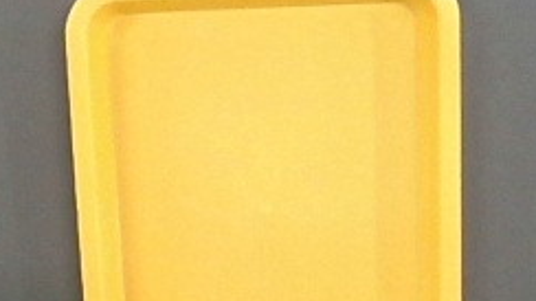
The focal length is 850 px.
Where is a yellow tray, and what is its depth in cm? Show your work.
Position in the image: (266, 119)
Edge pixels: (79, 215), (458, 198)
Size in the image = √((458 − 79)² + (215 − 198)²) = 379 px
Actual size ≈ 26.1 cm
Depth = focal length × actual size / size in the image = 850 × 26.1 / 379 = 58.5 cm
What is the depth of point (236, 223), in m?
0.615
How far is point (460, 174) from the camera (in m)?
0.582
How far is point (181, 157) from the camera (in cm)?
60.9
